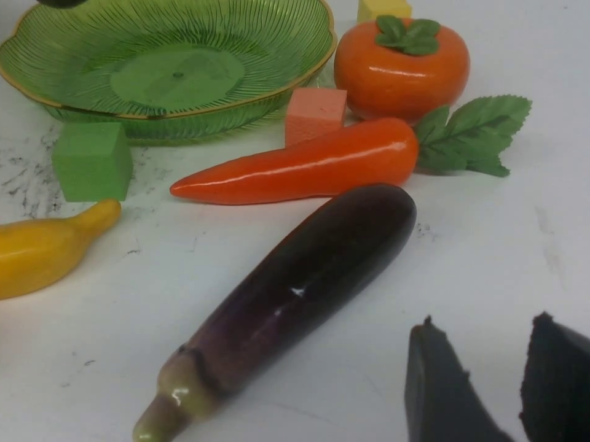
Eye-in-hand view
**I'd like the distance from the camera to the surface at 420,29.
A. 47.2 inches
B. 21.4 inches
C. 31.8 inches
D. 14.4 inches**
D

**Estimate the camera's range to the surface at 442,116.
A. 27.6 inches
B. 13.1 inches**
B

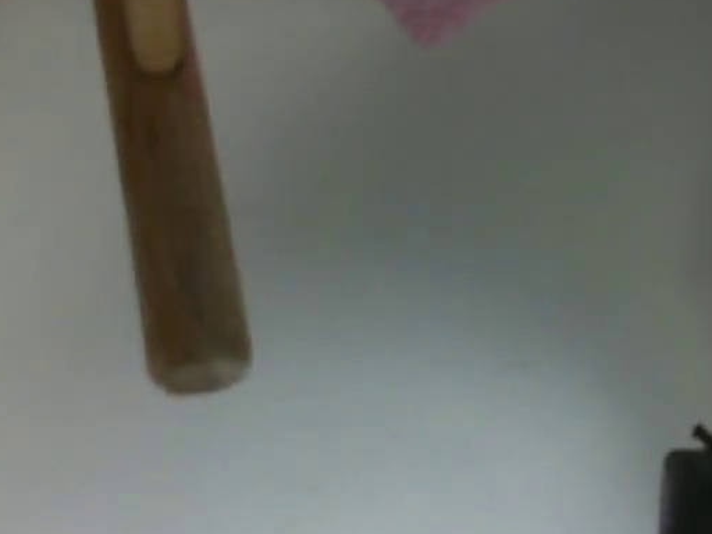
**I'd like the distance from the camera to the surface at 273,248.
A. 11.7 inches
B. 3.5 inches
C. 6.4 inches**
C

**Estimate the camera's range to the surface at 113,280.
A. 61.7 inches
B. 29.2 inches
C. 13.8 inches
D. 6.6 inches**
D

